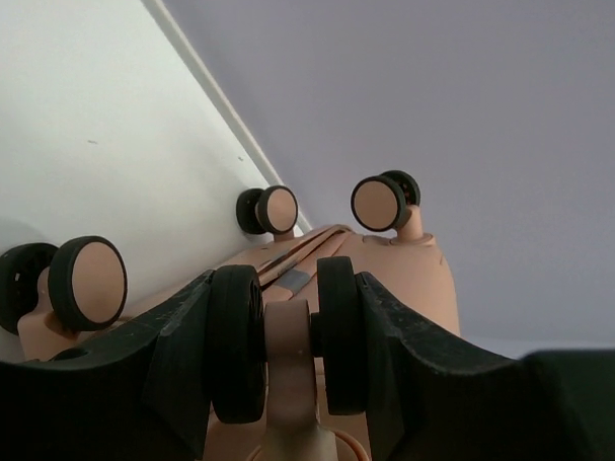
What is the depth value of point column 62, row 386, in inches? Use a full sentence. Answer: The distance from the camera to point column 62, row 386 is 2.0 in.
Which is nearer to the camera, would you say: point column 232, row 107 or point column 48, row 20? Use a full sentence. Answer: In the depth comparison of point column 232, row 107 and point column 48, row 20, the closer one is point column 48, row 20.
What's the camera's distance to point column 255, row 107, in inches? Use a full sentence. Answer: From the viewpoint of this photo, point column 255, row 107 is 18.4 in away.
